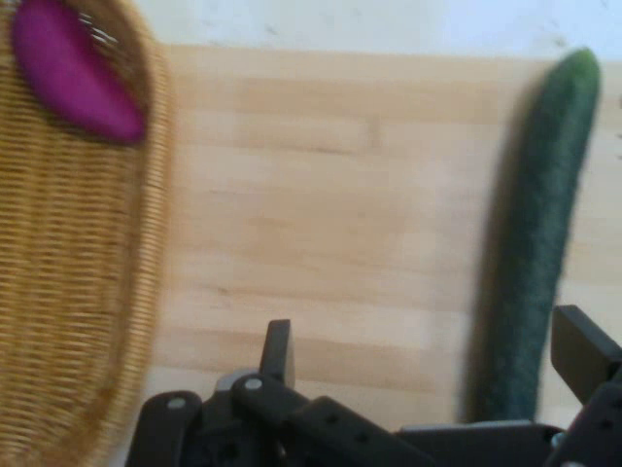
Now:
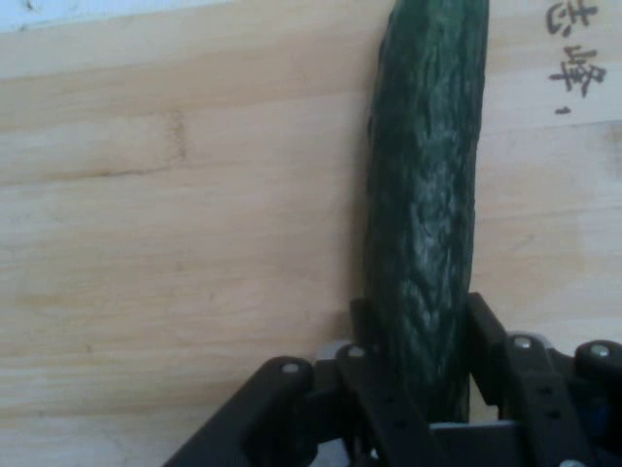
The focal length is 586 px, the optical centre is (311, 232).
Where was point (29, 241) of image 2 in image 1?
[267, 185]
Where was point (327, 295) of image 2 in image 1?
[457, 249]
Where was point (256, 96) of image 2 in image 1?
[427, 116]
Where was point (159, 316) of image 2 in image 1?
[346, 245]
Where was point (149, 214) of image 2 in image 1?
[347, 180]
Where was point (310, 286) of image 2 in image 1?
[447, 241]
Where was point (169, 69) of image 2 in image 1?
[372, 90]
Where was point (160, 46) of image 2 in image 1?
[368, 74]
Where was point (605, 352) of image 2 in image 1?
out of view
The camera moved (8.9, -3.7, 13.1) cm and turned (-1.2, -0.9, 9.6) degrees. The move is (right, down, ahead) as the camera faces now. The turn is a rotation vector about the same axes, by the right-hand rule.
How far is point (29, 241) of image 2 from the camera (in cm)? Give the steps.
Same point in image 1: (267, 185)
Lens distortion: small
Corrected for the turn = (267, 185) rotated by (1.2, 0.9, -9.6) degrees = (268, 180)
Parallax in x = 268 - 29 = 239 px
Pixels from centre = 268 - 311 = -43 px
Depth = (focal length * move right - pixels from centre * move ahead) / parallax = (586 * 8.9 - (-43) * 13.1) / 239 = (5215.4 - (-563.3)) / 239 = 5778.7 / 239 = 24.2 cm
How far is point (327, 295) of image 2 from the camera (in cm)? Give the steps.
Same point in image 1: (457, 249)
Lens distortion: small
Corrected for the turn = (457, 249) rotated by (1.2, 0.9, -9.6) degrees = (467, 211)
Parallax in x = 467 - 327 = 140 px
Pixels from centre = 467 - 311 = 156 px
Depth = (focal length * move right - pixels from centre * move ahead) / parallax = (586 * 8.9 - 156 * 13.1) / 140 = (5215.4 - 2043.6) / 140 = 3171.8 / 140 = 22.7 cm
